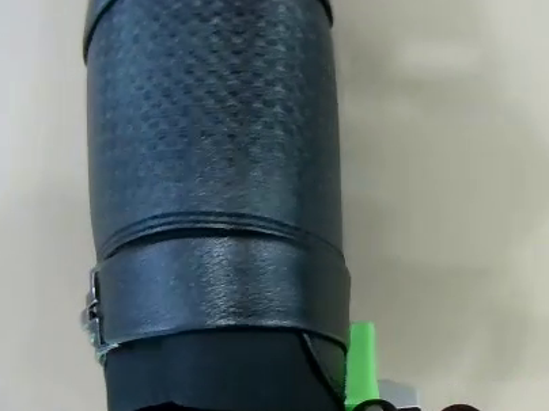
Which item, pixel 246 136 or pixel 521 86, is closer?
pixel 246 136

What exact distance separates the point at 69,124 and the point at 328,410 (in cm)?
15.3

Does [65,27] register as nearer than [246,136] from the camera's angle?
No

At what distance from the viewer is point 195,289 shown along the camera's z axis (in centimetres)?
10.2

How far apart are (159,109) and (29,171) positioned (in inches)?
4.84

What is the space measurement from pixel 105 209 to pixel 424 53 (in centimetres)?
12.4

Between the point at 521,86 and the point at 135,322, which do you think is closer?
the point at 135,322

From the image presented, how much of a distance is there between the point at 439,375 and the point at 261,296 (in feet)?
0.487

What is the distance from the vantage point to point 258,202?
0.351ft

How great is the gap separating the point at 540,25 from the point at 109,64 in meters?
0.152

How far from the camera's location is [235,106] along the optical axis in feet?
0.358

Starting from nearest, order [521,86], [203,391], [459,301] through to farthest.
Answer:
[203,391] → [521,86] → [459,301]

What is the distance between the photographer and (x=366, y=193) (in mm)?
189

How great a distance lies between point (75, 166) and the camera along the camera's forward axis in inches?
7.76

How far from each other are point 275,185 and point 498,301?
0.141 m

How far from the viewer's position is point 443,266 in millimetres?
195

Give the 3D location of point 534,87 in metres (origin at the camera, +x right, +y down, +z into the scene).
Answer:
(0.099, -0.047, 0.168)

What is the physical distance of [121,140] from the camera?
0.112 meters

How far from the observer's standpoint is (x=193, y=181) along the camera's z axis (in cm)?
10.6

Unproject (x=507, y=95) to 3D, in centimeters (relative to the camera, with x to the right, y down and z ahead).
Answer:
(8.8, -4.3, 17.1)

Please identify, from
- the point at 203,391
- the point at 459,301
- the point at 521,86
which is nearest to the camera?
the point at 203,391

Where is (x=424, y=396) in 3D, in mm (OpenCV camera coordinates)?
(71, 93, 218)

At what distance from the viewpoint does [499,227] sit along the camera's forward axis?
0.188 metres
